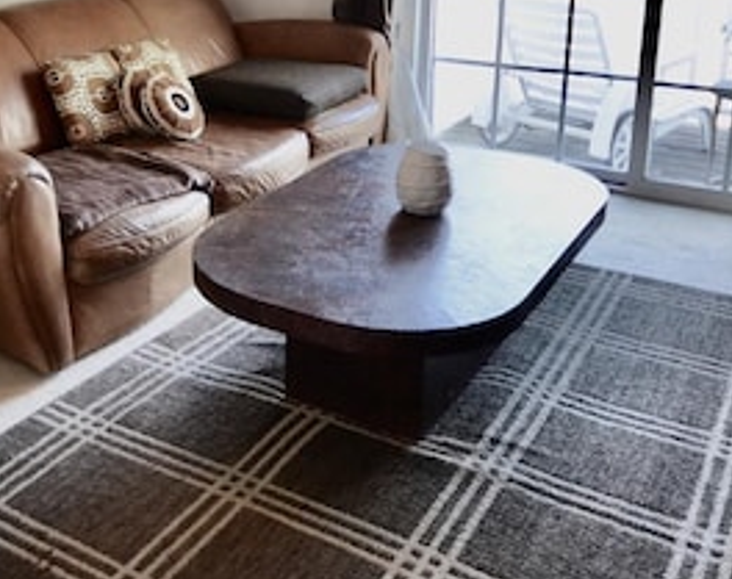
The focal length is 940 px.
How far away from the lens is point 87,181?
110 inches

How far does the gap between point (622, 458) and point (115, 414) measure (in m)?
1.24

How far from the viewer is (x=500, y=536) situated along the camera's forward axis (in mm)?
2140

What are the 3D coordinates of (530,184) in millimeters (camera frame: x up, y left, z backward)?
(325, -477, -2896)

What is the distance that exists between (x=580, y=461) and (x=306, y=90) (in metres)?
1.78

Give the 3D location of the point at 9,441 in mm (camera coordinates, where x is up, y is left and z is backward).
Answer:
(-376, 882, -2297)

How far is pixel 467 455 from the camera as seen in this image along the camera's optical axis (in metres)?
2.39

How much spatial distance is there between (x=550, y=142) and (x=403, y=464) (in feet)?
7.68

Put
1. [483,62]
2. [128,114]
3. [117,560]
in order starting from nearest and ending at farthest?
[117,560] → [128,114] → [483,62]

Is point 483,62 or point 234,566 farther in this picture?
point 483,62

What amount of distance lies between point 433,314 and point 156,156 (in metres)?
1.33

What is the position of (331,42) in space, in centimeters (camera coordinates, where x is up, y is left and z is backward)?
(107, 15, -400)

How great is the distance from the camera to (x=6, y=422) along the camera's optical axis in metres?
2.38

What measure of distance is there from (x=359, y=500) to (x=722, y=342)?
4.40 feet

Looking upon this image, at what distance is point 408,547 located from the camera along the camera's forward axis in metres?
2.08

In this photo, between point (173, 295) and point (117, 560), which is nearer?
point (117, 560)

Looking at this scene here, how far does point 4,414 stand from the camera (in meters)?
2.41

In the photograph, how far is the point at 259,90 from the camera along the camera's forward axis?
355 cm

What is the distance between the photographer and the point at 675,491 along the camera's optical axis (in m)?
2.33

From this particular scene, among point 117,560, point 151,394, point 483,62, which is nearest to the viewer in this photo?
point 117,560

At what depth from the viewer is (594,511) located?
7.36 feet

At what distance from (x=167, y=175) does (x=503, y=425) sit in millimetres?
1242

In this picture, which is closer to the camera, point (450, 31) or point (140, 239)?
point (140, 239)
